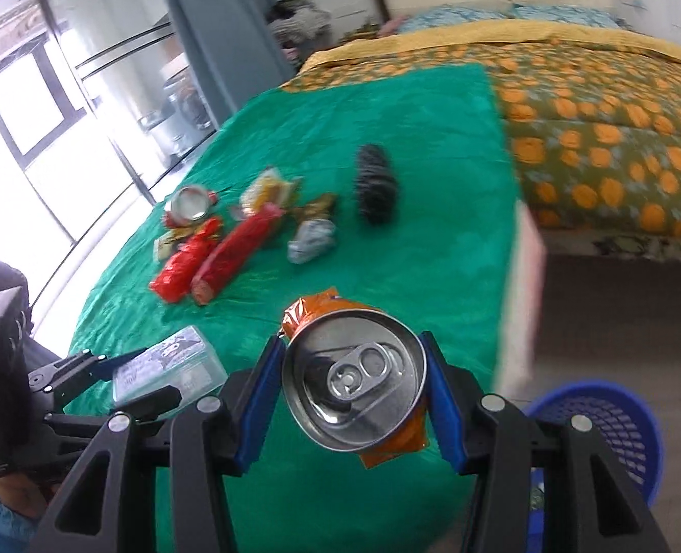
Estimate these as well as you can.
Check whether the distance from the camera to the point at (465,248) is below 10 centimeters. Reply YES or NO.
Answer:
NO
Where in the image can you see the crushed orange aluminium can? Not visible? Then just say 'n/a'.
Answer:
(354,381)
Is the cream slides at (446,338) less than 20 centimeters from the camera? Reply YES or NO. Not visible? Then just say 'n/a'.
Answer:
n/a
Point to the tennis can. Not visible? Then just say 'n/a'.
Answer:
n/a
